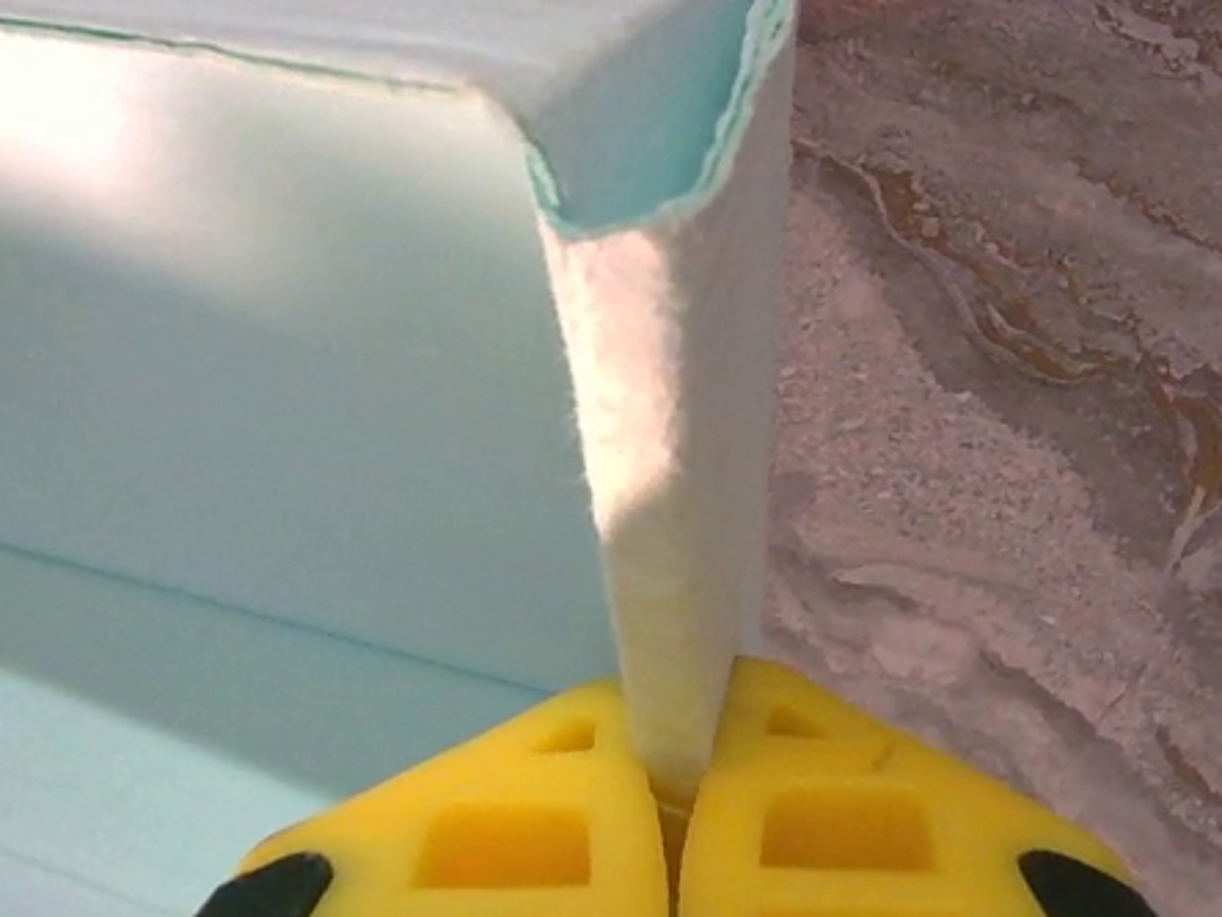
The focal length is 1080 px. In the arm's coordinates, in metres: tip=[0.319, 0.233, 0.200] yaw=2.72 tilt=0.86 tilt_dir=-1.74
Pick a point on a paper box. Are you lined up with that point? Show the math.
Paper box: at (282, 268)
Going straight down, the gripper lands at: (885, 748)
Offset right in the picture ≈ -0.045 m
Offset up in the picture ≈ 0.051 m
Picture right, in the arm's axes = (cos(yaw), sin(yaw)) = (cos(2.72), sin(2.72)) = (-0.912, 0.409)
Picture up, in the arm's axes = (-sin(yaw), cos(yaw)) = (-0.409, -0.912)
Move = offset right * picture right + offset up * picture up = -0.045 * (-0.912, 0.409) + 0.051 * (-0.409, -0.912) = (0.020, -0.065) m
New position = tip + move = (0.319, 0.233) + (0.020, -0.065) = (0.339, 0.168) m
Distance to move = sqrt(0.020^2 + (-0.065)^2) = 0.068 m
Lined up (within 0.02 m)? 0.068 >= 0.02, so no
